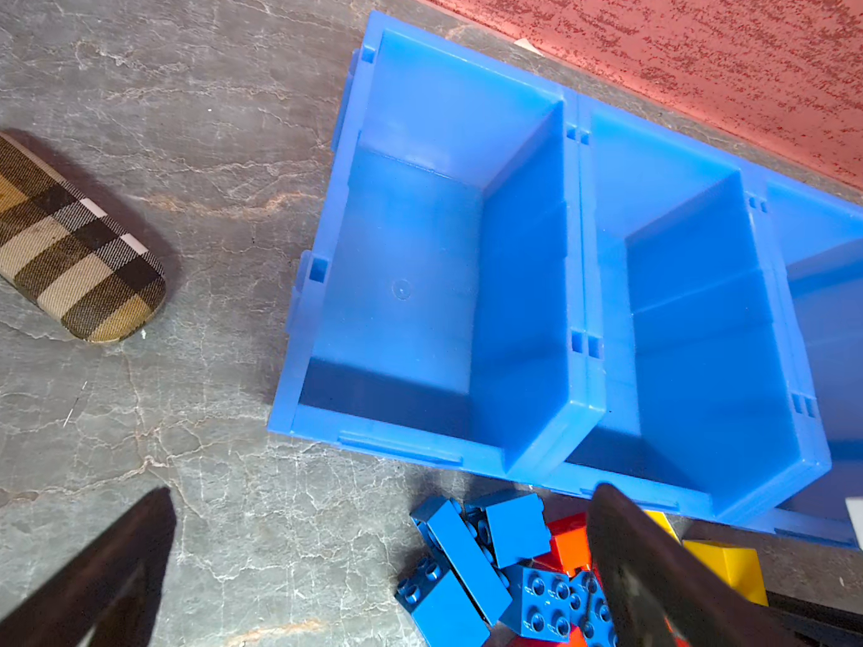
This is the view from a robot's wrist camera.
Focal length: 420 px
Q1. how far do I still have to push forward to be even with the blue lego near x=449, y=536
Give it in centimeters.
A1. Roughly 9.3cm.

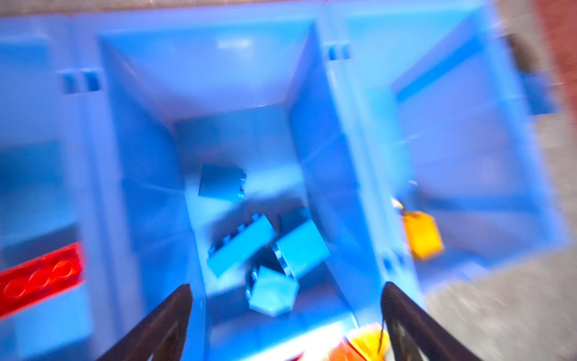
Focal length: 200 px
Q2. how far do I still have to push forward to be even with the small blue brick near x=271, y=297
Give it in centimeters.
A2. Roughly 5.7cm.

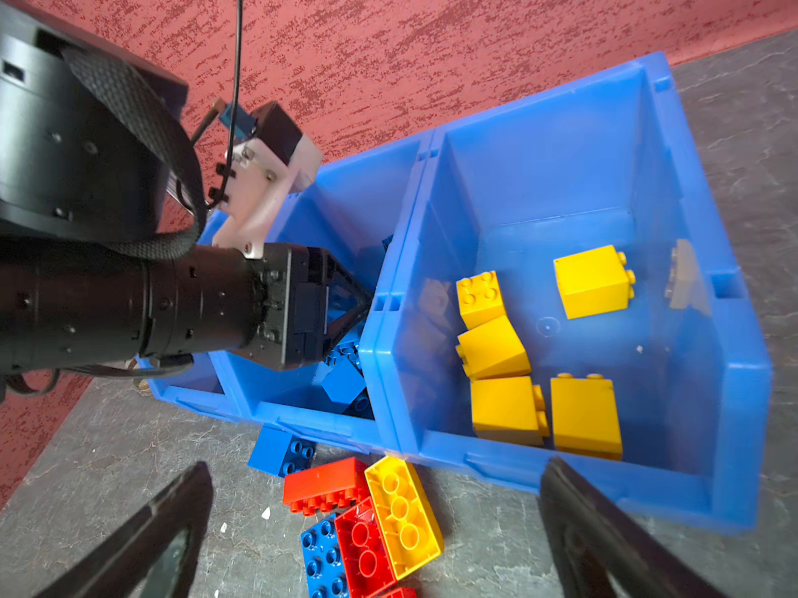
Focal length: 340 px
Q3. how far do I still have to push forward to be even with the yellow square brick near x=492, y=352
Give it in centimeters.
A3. Roughly 13.4cm.

